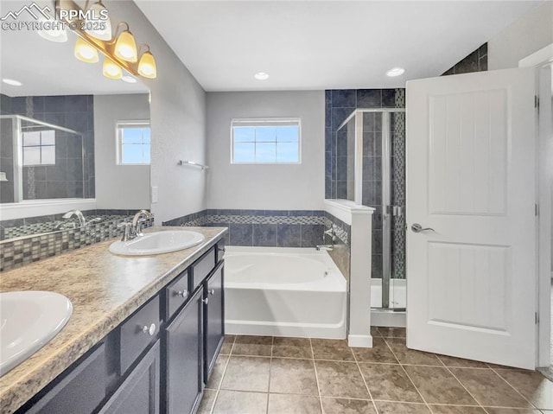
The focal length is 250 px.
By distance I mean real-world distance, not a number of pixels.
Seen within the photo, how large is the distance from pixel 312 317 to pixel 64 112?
2059mm

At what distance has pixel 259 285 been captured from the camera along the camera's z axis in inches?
83.0

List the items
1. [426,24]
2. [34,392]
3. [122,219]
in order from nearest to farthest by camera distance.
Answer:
[34,392] < [122,219] < [426,24]

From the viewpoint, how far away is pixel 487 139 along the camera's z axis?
1732 millimetres

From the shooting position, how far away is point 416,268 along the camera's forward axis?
74.4 inches

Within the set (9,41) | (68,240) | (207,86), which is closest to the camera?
(9,41)

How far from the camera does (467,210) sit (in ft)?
5.81

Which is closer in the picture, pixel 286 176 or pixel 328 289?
pixel 328 289

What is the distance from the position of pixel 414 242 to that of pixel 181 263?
1677 mm

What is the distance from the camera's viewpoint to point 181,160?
2.40m

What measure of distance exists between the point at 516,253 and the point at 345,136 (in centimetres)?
180

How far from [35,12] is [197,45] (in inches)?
50.9

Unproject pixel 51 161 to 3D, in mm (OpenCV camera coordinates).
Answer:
(-970, -197, 1088)

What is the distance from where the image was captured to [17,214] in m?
0.96

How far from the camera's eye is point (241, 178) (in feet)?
10.5

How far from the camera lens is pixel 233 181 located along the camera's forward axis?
3.21m

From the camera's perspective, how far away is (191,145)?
8.77 ft

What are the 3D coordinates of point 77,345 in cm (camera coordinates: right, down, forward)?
(-39, 27, 50)

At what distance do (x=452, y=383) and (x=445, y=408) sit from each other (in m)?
0.25

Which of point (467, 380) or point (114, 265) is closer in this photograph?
point (114, 265)

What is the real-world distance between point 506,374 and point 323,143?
258cm

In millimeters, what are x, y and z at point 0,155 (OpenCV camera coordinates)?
(-948, -178, 867)

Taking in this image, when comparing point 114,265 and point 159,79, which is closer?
point 114,265
